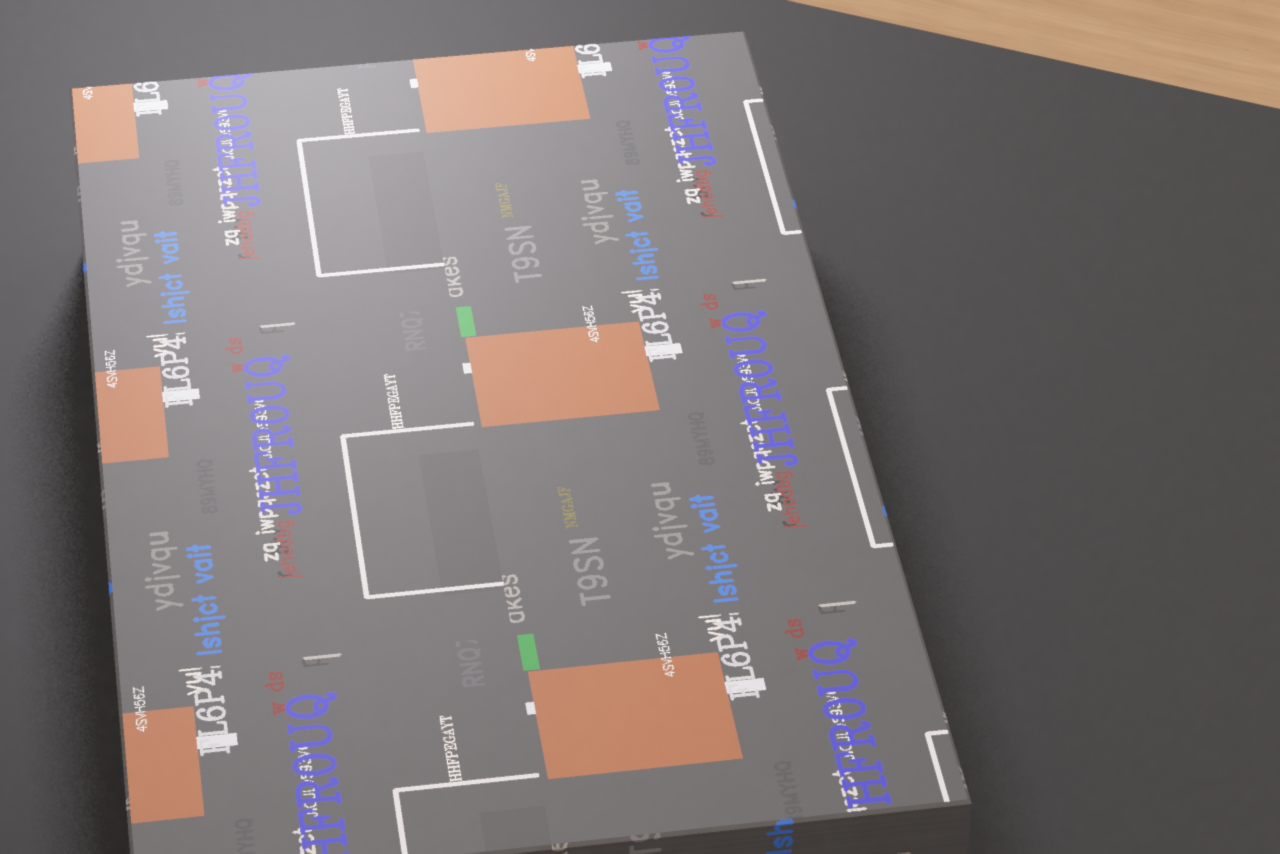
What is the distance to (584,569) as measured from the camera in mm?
966

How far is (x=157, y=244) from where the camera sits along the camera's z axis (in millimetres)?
1058

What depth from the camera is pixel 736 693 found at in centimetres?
93.5

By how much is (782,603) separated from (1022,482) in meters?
0.135

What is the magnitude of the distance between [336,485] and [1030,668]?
0.590 ft

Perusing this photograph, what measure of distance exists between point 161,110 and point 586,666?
24.3 centimetres

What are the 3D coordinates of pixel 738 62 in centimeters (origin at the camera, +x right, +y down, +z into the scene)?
(2.7, -10.0, 111.9)

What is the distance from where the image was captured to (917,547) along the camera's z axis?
1.053 meters

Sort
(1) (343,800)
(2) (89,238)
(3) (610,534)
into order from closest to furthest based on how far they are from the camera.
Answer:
(1) (343,800), (3) (610,534), (2) (89,238)

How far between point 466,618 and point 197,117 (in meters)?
0.209

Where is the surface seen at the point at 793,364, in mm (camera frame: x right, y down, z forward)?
(38, -16, 1023)

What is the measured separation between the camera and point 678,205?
3.515 feet

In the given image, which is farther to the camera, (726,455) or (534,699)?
(726,455)

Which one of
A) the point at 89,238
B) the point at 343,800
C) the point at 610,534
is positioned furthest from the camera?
the point at 89,238

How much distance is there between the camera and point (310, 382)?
1.017 m

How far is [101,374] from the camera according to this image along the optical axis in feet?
3.342

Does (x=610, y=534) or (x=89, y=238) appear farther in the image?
(x=89, y=238)

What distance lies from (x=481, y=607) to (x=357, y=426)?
72 millimetres

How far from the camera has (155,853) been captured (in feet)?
2.942

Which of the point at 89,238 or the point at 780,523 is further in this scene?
the point at 89,238

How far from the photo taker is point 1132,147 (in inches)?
46.51

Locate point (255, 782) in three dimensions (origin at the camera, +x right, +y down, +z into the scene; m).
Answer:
(-0.086, 0.079, 0.913)

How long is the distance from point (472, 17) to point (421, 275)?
7.80 inches
